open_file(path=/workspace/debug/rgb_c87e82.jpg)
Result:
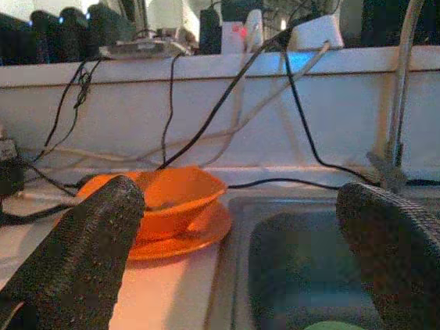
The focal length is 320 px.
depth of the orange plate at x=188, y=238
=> ~0.39 m
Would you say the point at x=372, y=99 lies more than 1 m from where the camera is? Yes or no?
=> no
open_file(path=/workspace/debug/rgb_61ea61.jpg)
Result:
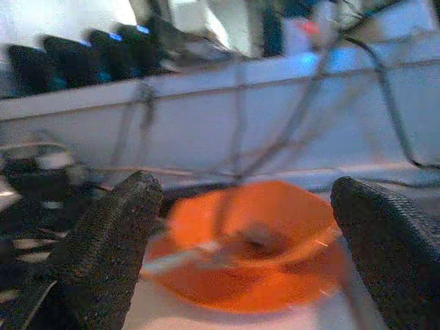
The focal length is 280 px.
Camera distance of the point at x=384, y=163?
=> ~0.47 m
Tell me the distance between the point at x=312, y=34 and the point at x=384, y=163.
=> ~0.25 m
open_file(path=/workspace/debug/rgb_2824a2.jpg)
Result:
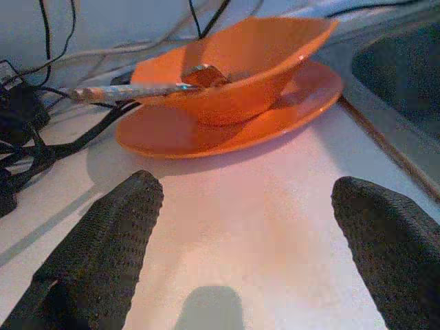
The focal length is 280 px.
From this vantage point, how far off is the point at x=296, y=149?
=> ~0.22 m
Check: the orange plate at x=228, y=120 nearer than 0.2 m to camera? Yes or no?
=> no
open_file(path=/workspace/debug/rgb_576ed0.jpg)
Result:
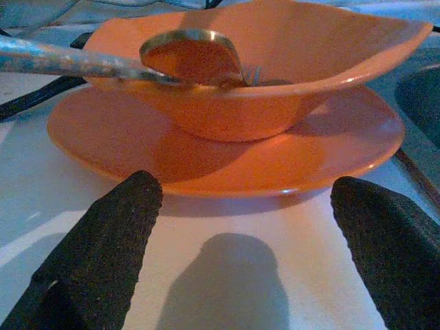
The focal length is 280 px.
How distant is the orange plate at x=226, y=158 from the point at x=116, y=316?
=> ~0.11 m
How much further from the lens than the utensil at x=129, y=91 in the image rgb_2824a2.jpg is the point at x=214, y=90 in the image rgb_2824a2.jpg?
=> ~0.04 m
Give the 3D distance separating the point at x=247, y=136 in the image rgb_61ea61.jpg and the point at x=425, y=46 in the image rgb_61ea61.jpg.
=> ~0.28 m
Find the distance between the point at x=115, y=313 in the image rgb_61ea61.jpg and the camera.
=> ~0.07 m
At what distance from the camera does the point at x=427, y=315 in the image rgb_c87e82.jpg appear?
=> ~0.06 m
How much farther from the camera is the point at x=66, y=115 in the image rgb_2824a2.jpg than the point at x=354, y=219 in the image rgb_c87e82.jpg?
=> 0.36 m
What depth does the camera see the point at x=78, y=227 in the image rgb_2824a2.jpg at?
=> ~0.07 m
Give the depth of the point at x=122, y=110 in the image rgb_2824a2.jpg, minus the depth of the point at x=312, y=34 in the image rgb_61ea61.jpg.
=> -0.10 m
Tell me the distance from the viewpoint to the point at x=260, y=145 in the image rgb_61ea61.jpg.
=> ~0.48 m
